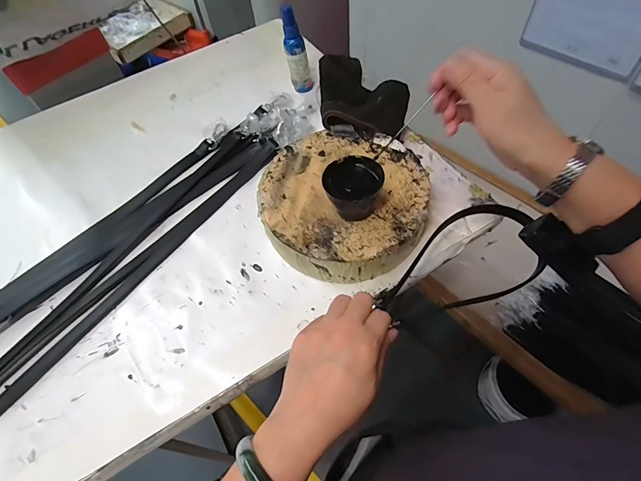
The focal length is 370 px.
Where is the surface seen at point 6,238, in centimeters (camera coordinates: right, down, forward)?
(-43.2, -0.2, 50.8)

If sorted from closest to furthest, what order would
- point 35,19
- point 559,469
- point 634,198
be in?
point 559,469 < point 634,198 < point 35,19

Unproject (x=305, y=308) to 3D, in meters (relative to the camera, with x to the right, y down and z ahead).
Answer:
(-0.016, 0.076, 0.417)

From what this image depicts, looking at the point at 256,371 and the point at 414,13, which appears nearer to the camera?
the point at 256,371

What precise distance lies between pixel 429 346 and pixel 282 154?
40.32 inches

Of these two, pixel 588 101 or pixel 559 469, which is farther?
pixel 588 101

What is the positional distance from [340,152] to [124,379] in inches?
13.95

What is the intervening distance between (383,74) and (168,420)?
1048mm

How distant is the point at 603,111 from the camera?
2.538 feet

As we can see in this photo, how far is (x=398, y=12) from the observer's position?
954 mm

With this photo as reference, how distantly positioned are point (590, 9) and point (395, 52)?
0.472m

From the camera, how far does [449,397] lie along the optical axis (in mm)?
1149

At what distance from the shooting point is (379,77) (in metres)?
1.112

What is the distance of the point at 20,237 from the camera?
0.508m

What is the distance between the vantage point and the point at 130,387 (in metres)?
0.384

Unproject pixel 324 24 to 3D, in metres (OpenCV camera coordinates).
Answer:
(0.014, -0.753, 1.286)

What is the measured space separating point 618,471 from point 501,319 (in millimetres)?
710

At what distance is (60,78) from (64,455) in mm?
769

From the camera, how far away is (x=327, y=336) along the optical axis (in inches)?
11.68

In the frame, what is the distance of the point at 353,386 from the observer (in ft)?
0.908

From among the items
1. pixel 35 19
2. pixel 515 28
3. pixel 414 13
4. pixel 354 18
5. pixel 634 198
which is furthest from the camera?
pixel 354 18

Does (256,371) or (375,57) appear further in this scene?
(375,57)

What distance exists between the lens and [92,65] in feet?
2.675
